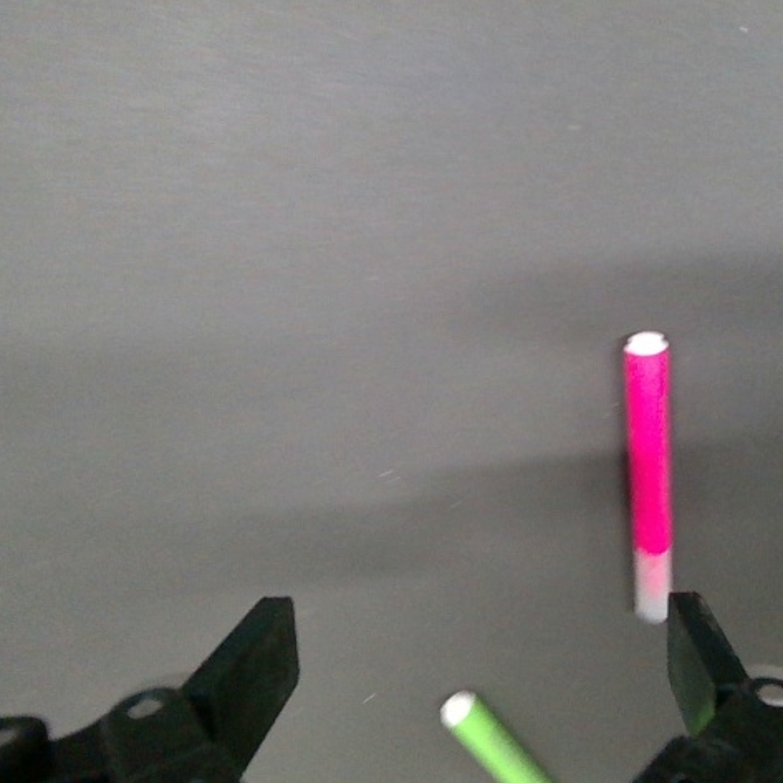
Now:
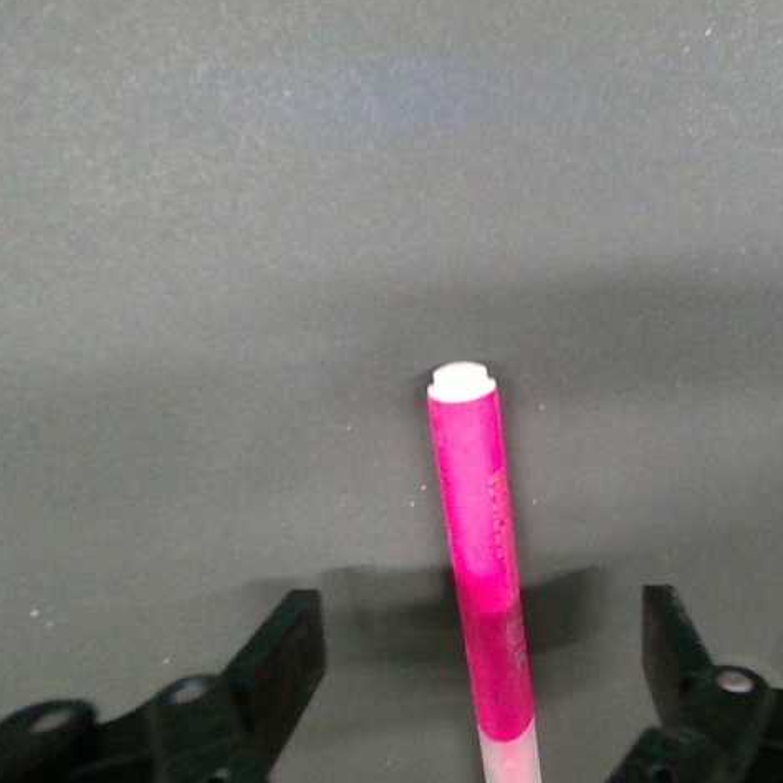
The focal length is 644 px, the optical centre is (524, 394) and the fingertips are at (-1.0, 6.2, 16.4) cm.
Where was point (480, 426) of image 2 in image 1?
[657, 369]
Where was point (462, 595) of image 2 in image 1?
[633, 475]
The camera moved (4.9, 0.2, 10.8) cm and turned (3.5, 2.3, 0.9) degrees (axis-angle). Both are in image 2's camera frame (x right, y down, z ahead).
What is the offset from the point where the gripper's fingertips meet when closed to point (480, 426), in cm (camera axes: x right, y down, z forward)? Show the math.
Same point in image 1: (657, 369)
Lens distortion: small
Without the rotation = (657, 369) rotated by (-3.5, -2.3, -0.9) degrees = (630, 407)
Parallax in x = 630 - 480 = 150 px
Pixels from centre = 630 - 524 = 106 px
Depth = (focal length * move right - pixels from centre * move ahead) / parallax = (644 * 4.9 - 106 * 10.8) / 150 = (3155.6 - 1144.8) / 150 = 2010.8 / 150 = 13.4 cm
Right of the camera = (x - centre x) * depth / focal length = (480 - 524) * 13.4 / 644 = -0.9 cm
Down from the camera = (y - centre y) * depth / focal length = (426 - 394) * 13.4 / 644 = 0.7 cm
From the fingertips = (right, down, depth) - fingertips = (-0.9, 0.7, 13.4) - (-1.0, 6.2, 16.4) = (0.1, -5.5, -3.0) cm
Between the fingers? no
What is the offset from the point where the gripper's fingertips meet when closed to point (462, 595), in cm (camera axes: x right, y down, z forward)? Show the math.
Same point in image 1: (633, 475)
Lens distortion: small
Without the rotation = (633, 475) rotated by (-3.5, -2.3, -0.9) degrees = (609, 513)
Parallax in x = 609 - 462 = 147 px
Pixels from centre = 609 - 524 = 85 px
Depth = (focal length * move right - pixels from centre * move ahead) / parallax = (644 * 4.9 - 85 * 10.8) / 147 = (3155.6 - 918) / 147 = 2237.6 / 147 = 15.2 cm
Right of the camera = (x - centre x) * depth / focal length = (462 - 524) * 15.2 / 644 = -1.5 cm
Down from the camera = (y - centre y) * depth / focal length = (595 - 394) * 15.2 / 644 = 4.7 cm
From the fingertips = (right, down, depth) - fingertips = (-1.5, 4.7, 15.2) - (-1.0, 6.2, 16.4) = (-0.5, -1.5, -1.2) cm
Between the fingers? maybe
